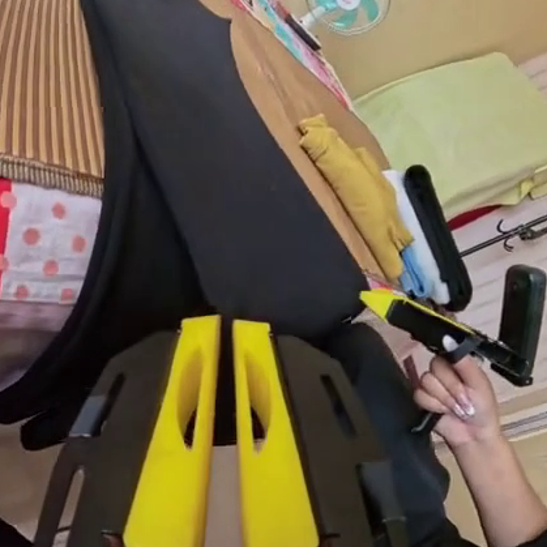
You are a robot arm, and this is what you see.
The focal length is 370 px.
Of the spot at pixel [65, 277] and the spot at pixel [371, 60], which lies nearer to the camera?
the spot at pixel [65, 277]
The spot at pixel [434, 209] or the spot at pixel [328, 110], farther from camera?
the spot at pixel [328, 110]
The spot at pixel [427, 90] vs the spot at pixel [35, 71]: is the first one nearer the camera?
no
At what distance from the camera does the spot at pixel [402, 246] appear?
0.819 m
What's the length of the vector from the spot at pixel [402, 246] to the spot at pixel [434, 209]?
0.135 m
